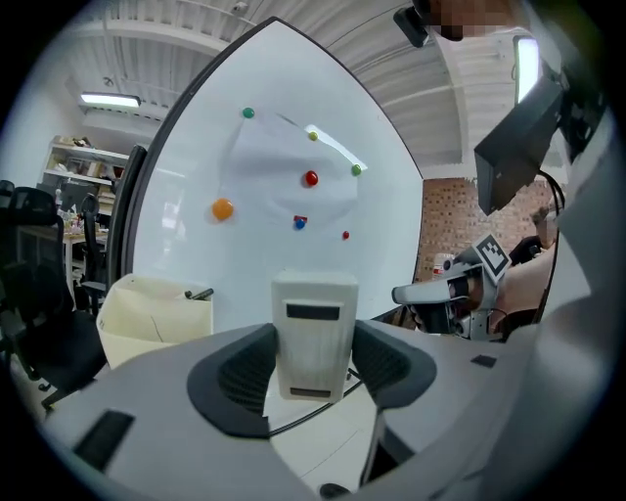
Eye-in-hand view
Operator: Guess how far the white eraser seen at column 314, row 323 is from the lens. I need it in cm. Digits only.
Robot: 9.4
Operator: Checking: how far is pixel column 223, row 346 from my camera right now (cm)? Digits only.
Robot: 6.3
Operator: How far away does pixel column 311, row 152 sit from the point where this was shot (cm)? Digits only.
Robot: 30.7
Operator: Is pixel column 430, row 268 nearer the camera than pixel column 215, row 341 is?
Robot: Nope
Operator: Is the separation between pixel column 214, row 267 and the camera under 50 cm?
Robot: Yep
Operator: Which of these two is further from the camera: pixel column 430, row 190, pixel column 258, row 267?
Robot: pixel column 430, row 190
